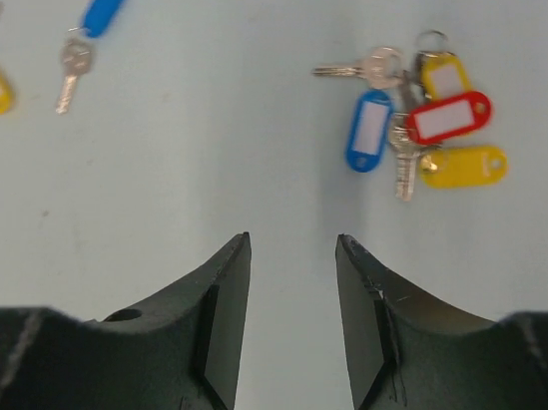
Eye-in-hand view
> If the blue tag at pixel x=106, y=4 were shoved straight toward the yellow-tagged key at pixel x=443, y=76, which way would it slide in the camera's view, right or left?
right
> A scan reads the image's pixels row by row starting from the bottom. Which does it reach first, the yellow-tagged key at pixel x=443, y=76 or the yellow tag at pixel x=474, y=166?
the yellow tag
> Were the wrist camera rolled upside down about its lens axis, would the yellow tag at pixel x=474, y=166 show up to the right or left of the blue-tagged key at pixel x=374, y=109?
left
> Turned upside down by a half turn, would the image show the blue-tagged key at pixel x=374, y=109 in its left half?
yes
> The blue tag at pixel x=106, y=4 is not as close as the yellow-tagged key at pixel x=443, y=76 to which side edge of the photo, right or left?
right
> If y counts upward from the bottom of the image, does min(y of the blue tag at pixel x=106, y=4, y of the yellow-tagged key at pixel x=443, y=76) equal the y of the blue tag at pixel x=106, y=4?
no
